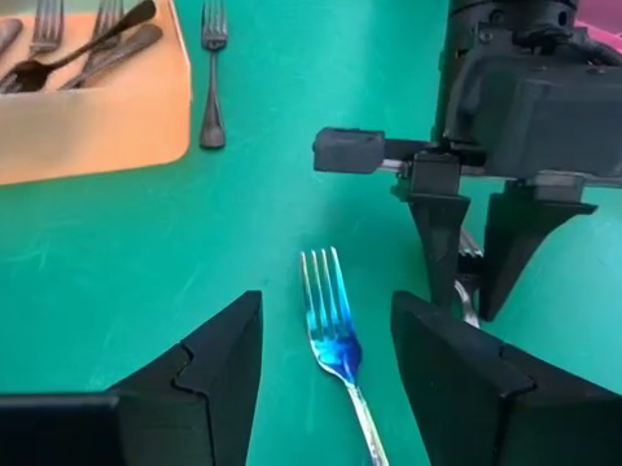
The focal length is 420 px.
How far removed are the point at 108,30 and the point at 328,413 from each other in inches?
14.50

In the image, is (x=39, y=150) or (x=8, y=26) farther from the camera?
(x=8, y=26)

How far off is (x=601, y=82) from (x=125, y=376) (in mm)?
235

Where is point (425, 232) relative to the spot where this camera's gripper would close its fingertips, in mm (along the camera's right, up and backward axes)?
(54, 20, -110)

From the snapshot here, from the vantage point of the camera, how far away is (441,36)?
17.94 inches

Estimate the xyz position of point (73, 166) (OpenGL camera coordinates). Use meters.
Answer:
(-0.153, 0.043, -0.262)

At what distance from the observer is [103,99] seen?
23.0cm

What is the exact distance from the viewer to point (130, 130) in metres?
0.254

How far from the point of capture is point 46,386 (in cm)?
18.9

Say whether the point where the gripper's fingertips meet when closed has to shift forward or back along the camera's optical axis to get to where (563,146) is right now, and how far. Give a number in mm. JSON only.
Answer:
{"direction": "forward", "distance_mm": 57}

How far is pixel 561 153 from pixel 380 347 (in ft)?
0.408

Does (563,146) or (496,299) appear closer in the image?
(563,146)

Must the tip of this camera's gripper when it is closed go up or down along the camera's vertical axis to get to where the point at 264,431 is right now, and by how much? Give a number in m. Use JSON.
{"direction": "down", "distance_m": 0.072}

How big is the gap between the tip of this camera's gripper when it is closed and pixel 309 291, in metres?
0.129

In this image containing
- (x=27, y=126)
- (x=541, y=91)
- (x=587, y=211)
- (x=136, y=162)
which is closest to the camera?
(x=541, y=91)

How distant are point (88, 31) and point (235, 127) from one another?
185 mm

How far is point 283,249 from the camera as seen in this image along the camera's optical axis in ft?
0.842

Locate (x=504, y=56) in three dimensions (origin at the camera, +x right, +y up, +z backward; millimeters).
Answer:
(88, 80, -195)

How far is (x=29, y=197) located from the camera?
256 mm

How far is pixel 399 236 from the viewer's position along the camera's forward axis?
0.903 feet

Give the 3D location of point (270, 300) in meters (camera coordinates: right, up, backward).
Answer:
(-0.023, -0.038, -0.234)

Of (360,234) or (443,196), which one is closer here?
(443,196)

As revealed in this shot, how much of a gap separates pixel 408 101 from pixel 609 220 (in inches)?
7.02

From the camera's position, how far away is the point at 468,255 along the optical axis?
262mm

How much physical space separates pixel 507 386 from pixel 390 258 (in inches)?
7.95

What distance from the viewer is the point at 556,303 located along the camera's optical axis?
258mm

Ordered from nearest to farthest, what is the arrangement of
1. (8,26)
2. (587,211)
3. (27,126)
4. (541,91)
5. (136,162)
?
(541,91), (587,211), (27,126), (136,162), (8,26)
